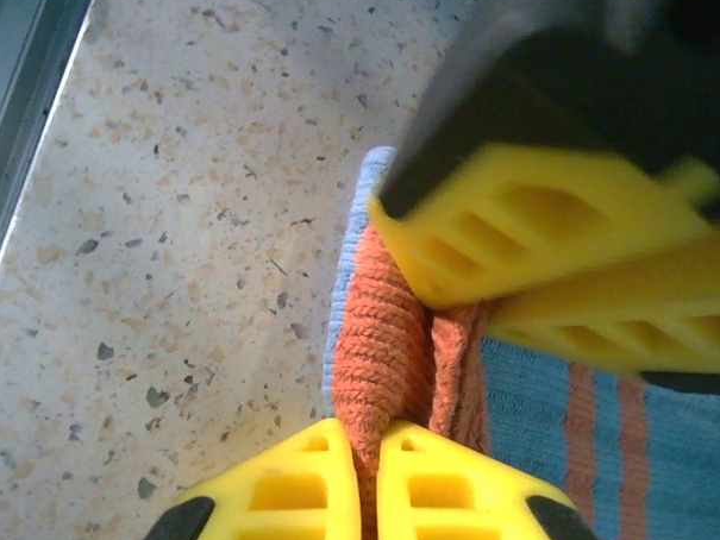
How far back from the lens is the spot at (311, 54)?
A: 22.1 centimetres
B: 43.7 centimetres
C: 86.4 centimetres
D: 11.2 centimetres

D

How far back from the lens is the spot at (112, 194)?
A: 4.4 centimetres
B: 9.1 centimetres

B

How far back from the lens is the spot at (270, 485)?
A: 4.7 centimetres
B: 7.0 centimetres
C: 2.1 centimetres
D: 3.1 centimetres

B

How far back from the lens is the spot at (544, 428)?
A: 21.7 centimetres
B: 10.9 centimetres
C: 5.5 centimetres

B

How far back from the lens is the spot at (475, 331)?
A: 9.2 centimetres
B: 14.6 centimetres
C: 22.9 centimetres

A

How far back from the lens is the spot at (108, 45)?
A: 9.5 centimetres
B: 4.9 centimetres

A

